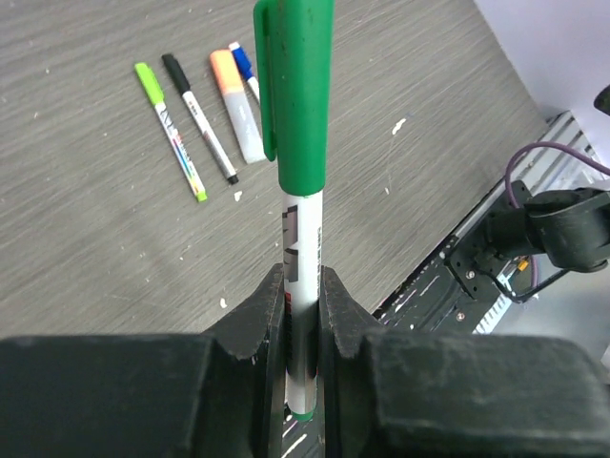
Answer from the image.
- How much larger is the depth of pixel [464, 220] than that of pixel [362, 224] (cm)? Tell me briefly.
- With pixel [362, 224] set to zero depth, pixel [464, 220] sits at 7.5 centimeters.
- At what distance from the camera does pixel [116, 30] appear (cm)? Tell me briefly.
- The depth of pixel [116, 30] is 35.2 centimeters.
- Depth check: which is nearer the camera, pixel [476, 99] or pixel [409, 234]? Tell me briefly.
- Between pixel [476, 99] and pixel [409, 234], the lens is nearest to pixel [409, 234].
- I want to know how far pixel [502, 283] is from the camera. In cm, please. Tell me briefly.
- Pixel [502, 283] is at a depth of 50.7 centimeters.
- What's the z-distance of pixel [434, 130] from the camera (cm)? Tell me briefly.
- Relative to the camera, pixel [434, 130] sits at a depth of 50.4 centimeters.
